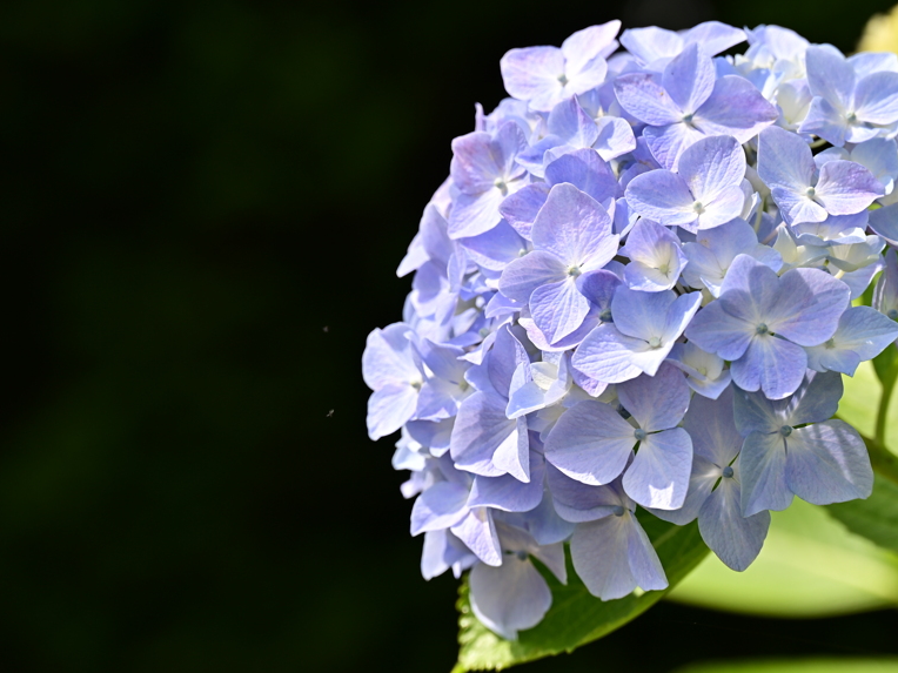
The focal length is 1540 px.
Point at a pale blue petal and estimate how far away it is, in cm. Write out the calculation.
Pixel: (828, 464)
Opposite edges: (786, 441), (872, 488)
Span in pixels = √((872 − 786)² + (488 − 441)²) = 98 px
Real span ≈ 2.3 cm
Depth = focal length × real span / span in pixels = 1540 × 2.3 / 98 = 36.1 cm
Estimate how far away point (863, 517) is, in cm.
48.9
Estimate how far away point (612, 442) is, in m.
0.36
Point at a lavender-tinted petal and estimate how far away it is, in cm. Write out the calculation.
Pixel: (590, 443)
Opposite edges: (545, 452), (632, 433)
Span in pixels = √((632 − 545)² + (452 − 433)²) = 89 px
Real span ≈ 2.1 cm
Depth = focal length × real span / span in pixels = 1540 × 2.1 / 89 = 36.3 cm
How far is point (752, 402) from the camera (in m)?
0.36
